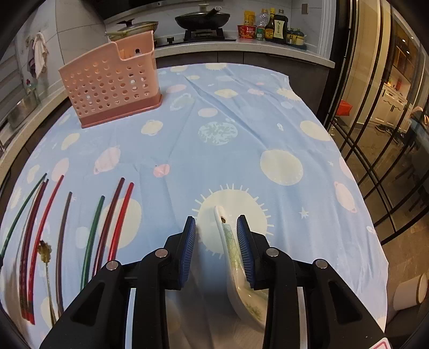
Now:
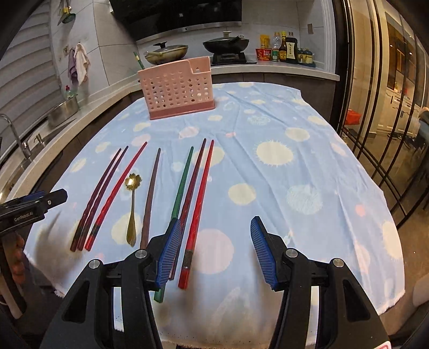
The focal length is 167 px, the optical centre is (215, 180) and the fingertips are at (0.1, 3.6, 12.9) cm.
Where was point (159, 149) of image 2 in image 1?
[69, 195]
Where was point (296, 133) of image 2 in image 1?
[279, 164]
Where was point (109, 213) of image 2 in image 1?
[35, 289]
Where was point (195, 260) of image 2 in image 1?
out of view
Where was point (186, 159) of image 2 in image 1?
[91, 222]
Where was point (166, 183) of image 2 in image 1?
[72, 263]
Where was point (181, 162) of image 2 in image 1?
[86, 227]
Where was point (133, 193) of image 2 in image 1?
[47, 268]
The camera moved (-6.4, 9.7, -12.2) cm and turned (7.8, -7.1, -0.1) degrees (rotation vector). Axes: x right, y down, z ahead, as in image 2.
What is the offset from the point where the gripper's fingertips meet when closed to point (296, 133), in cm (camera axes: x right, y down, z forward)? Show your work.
Same point in image 1: (279, 164)
Lens distortion: too large to triangulate
Estimated depth ≈ 28.9 cm
Right of the camera ≈ 15.7 cm
Down from the camera ≈ -9.1 cm
From the fingertips = (right, down, depth) - fingertips = (15.7, -9.1, 28.9) - (0.1, 3.6, 12.9) = (15.6, -12.7, 16.0) cm
Between the fingers? no
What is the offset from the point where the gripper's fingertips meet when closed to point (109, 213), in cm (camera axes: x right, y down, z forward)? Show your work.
Same point in image 1: (35, 289)
Lens distortion: too large to triangulate
Estimated depth ≈ 19.8 cm
Right of the camera ≈ -15.0 cm
Down from the camera ≈ 4.7 cm
From the fingertips = (right, down, depth) - fingertips = (-15.0, 4.7, 19.8) - (0.1, 3.6, 12.9) = (-15.1, 1.1, 6.9) cm
Between the fingers? no
